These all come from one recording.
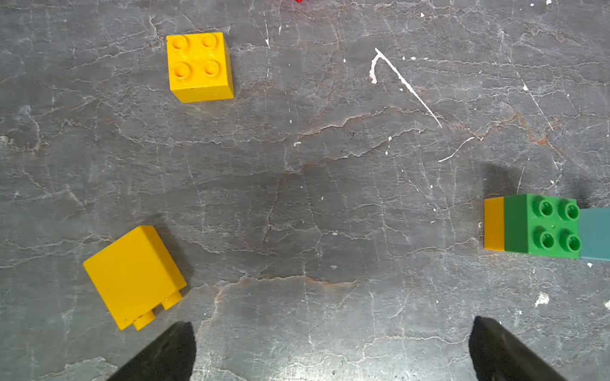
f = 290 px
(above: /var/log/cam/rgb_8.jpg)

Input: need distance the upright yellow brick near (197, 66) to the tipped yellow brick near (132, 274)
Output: Around 4.4 inches.
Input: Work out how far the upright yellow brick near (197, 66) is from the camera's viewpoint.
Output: Around 6.7 inches.
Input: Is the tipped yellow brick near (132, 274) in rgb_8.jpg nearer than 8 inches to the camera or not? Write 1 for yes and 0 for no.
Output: 1
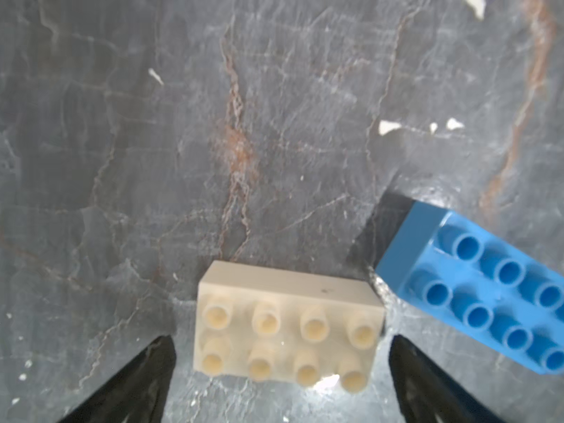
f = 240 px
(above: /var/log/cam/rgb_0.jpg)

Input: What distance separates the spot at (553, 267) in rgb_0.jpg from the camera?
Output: Around 3.8 inches.
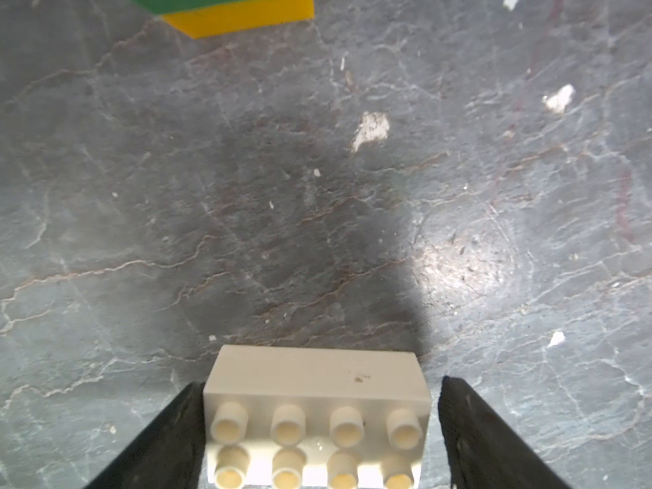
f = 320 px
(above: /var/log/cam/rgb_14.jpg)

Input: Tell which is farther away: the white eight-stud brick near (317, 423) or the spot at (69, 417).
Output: The spot at (69, 417).
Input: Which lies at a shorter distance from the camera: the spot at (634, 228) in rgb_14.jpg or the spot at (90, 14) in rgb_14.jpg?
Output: The spot at (90, 14) in rgb_14.jpg.
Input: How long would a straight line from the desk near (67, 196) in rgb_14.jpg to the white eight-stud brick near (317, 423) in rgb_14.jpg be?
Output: Around 3.6 inches.
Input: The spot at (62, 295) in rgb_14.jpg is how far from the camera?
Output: Around 4.0 inches.
